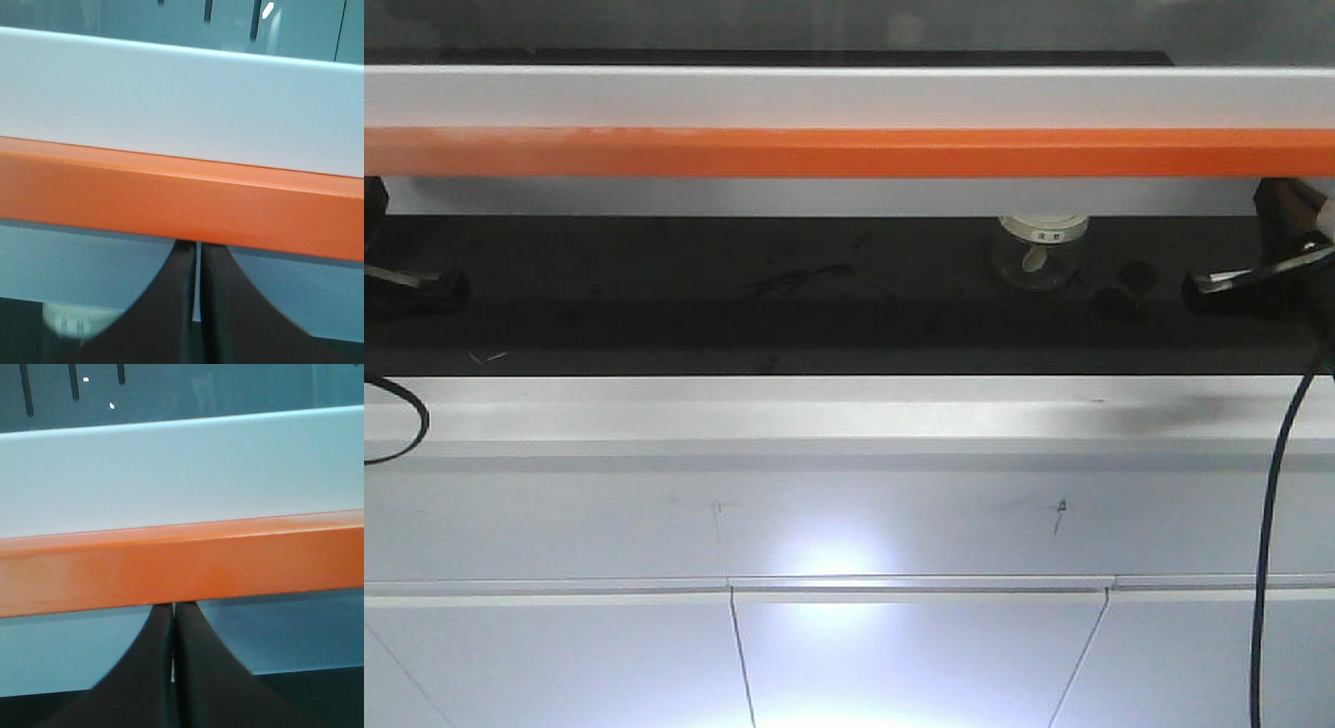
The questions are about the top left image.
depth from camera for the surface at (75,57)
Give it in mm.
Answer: 123 millimeters
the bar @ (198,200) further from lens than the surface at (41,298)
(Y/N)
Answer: N
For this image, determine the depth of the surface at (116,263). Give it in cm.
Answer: 14.1 centimeters
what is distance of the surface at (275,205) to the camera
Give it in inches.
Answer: 4.3 inches
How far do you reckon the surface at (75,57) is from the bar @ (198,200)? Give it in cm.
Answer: 6.2 centimeters
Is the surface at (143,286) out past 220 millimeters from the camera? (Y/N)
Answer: N
